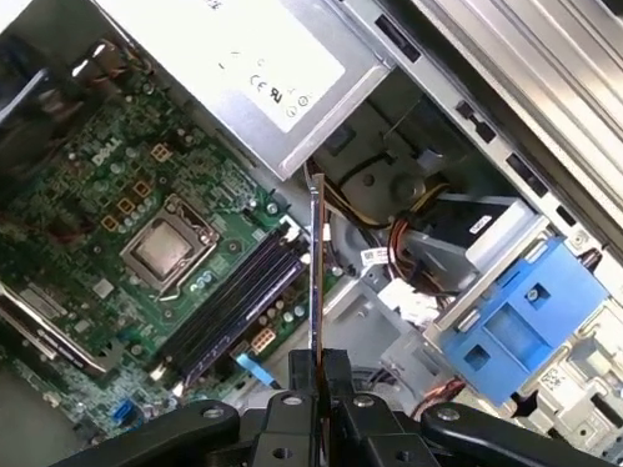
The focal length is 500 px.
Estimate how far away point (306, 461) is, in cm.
8.9
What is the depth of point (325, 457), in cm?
13.1
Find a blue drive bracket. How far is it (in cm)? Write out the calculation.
Position in the image: (543, 297)
Edge pixels: (464, 378), (579, 262)
Size in pixels = √((579 − 464)² + (378 − 262)²) = 163 px
Actual size ≈ 8.2 cm
Distance from the camera = focal length × actual size ÷ size in pixels = 500 × 8.2 ÷ 163 = 25.2 cm
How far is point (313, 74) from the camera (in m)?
0.241
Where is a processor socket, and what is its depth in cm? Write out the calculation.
Position in the image: (176, 240)
Edge pixels: (138, 275), (199, 215)
Size in pixels = √((199 − 138)² + (275 − 215)²) = 86 px
Actual size ≈ 6.7 cm
Distance from the camera = focal length × actual size ÷ size in pixels = 500 × 6.7 ÷ 86 = 39.0 cm
